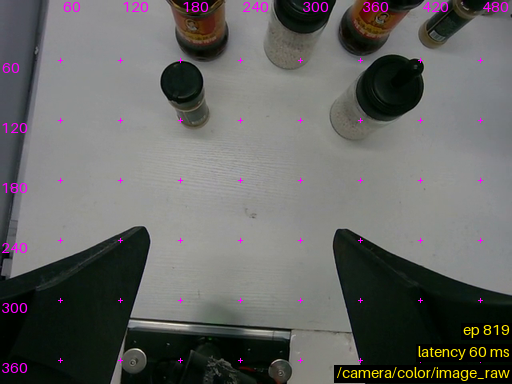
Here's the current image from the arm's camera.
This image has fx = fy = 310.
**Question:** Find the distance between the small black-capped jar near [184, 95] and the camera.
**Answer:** It's about 29.2 centimetres away.

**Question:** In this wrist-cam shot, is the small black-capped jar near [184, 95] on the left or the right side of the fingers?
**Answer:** It's left for the small black-capped jar near [184, 95].

